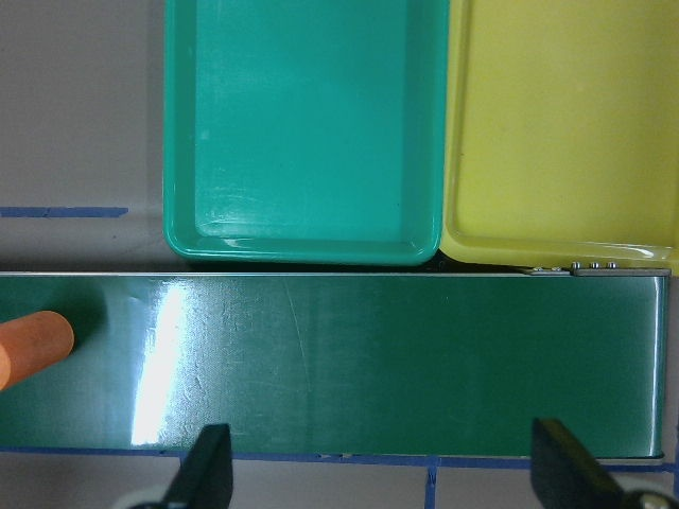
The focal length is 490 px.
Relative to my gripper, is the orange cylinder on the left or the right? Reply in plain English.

Left, no doubt.

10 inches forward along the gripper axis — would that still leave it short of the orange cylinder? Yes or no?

No.

